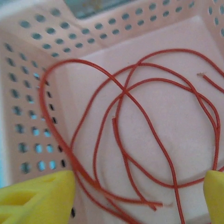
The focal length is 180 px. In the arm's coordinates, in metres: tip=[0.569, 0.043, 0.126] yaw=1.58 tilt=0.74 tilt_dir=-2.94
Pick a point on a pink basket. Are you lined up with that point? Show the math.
Pink basket: at (104, 33)
Spot straight below the gripper: (155, 170)
Error right in the picture: about -0.050 m
Error up in the picture: about 0.143 m
Picture right, in the arm's axes = (cos(yaw), sin(yaw)) = (cos(1.58), sin(1.58)) = (-0.009, 1.000)
Picture up, in the arm's axes = (-sin(yaw), cos(yaw)) = (-1.000, -0.009)
Move = error right * picture right + error up * picture up = -0.050 * (-0.009, 1.000) + 0.143 * (-1.000, -0.009) = (-0.143, -0.051) m
Target = tip + move = (0.569, 0.043) + (-0.143, -0.051) = (0.426, -0.008) m
Length of the move = sqrt((-0.143)^2 + (-0.051)^2) = 0.152 m
Lined up (within 0.02 m)? 0.152 >= 0.02, so no
